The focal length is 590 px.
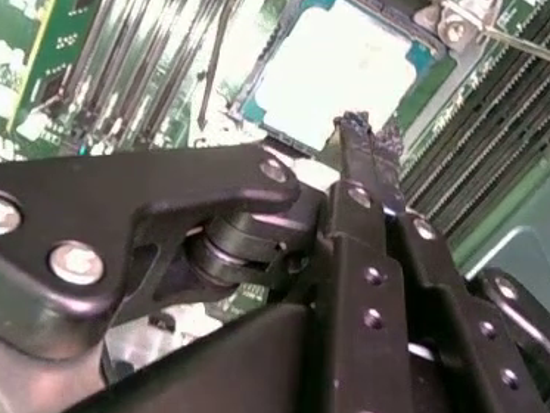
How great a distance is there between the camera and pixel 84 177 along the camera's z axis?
87 millimetres

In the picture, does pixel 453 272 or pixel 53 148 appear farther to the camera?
pixel 53 148

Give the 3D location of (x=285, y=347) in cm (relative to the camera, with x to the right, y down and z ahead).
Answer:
(0.1, 1.9, 7.9)

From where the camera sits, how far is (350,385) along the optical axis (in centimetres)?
6.8

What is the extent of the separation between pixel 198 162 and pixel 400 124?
11.9 cm

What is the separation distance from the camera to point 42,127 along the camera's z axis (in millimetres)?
196

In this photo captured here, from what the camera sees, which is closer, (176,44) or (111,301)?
(111,301)

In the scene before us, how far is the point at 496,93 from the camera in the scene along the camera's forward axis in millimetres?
196

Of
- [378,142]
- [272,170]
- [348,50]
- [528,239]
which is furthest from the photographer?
[528,239]

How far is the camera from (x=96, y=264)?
73 mm

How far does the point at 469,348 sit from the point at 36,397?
5.9cm

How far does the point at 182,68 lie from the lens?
0.198 m

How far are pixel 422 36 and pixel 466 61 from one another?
19 mm

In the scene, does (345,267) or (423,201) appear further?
(423,201)

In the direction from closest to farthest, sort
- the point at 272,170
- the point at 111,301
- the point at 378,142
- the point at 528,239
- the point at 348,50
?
1. the point at 111,301
2. the point at 272,170
3. the point at 378,142
4. the point at 348,50
5. the point at 528,239

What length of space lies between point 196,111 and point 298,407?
152 millimetres

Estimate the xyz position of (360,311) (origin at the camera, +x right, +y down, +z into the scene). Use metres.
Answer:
(0.012, 0.015, 0.082)

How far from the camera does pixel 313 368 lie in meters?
0.074

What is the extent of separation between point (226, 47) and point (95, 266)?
0.134m

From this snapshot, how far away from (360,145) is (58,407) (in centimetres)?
10.0

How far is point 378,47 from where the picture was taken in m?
0.184

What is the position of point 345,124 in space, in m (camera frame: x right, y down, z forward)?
(0.018, -0.021, 0.150)

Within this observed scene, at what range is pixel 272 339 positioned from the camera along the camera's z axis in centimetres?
7.9
